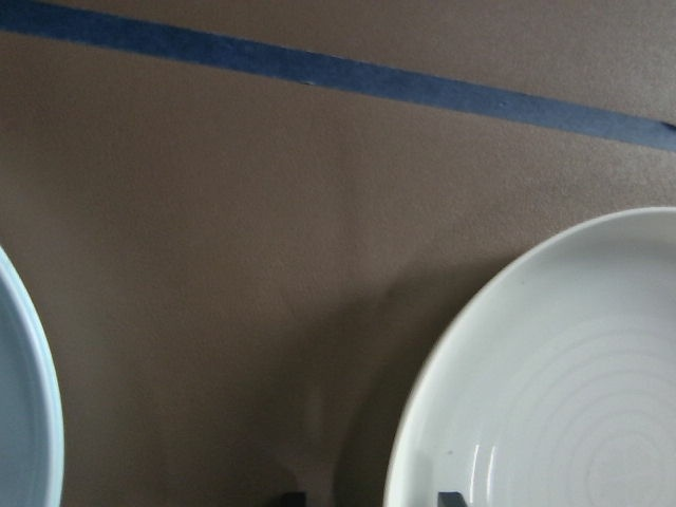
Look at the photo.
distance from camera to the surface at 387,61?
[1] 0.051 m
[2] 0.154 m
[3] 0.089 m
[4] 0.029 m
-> 2
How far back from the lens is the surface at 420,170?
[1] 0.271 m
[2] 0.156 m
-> 2
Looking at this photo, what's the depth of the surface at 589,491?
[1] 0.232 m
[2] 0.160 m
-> 2
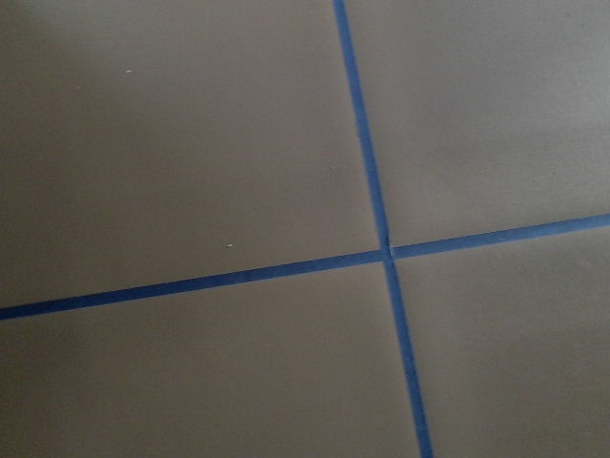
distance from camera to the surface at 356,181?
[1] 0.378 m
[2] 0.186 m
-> 1
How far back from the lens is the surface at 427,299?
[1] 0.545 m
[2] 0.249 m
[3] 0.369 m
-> 3
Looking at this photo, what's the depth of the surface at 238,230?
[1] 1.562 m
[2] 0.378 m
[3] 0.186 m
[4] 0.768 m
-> 2
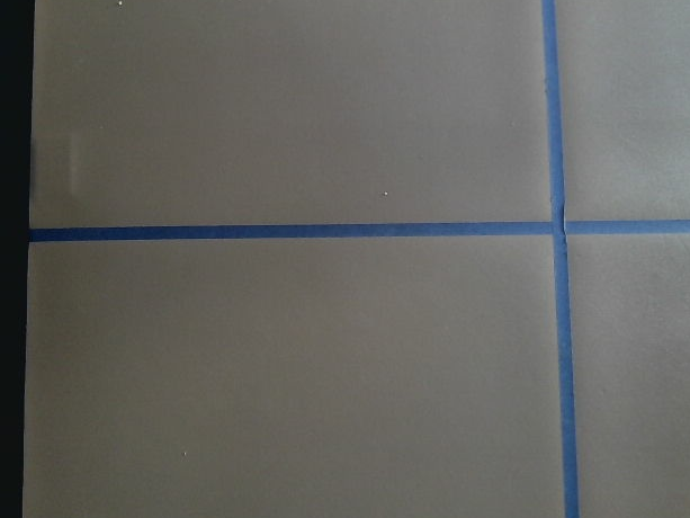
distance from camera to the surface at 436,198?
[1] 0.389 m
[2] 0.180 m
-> 1
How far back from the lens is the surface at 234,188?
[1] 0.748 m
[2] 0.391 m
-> 2
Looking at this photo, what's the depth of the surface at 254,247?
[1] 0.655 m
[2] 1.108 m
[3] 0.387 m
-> 3
